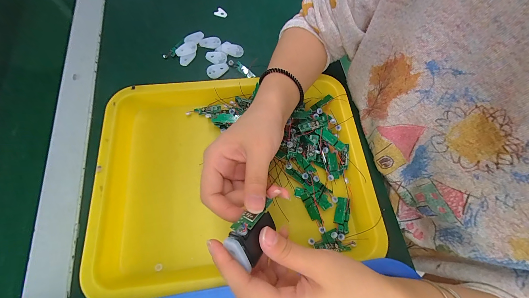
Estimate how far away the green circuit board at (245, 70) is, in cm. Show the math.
Edge pixels: (237, 61), (255, 77)
True size: about 4.0 cm
Size in pixels = sqrt((255 - 237)^2 + (77 - 61)^2) = 24 px
Focal length: about 220 px
Depth = focal length * true size / size in pixels = 220 * 4.0 / 24 = 36.7 cm
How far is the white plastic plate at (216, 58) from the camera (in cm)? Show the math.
Edge pixels: (205, 57), (227, 57)
True size: about 3.6 cm
Size in pixels = 227 - 205 = 22 px
Depth = focal length * true size / size in pixels = 220 * 3.6 / 22 = 36.0 cm
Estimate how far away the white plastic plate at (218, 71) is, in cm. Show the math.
Edge pixels: (206, 72), (229, 68)
True size: about 3.7 cm
Size in pixels = sqrt((229 - 206)^2 + (72 - 68)^2) = 23 px
Depth = focal length * true size / size in pixels = 220 * 3.7 / 23 = 35.4 cm
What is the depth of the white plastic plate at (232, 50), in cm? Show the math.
Edge pixels: (221, 48), (243, 52)
True size: about 3.9 cm
Size in pixels = sqrt((243 - 221)^2 + (52 - 48)^2) = 22 px
Depth = focal length * true size / size in pixels = 220 * 3.9 / 22 = 39.0 cm
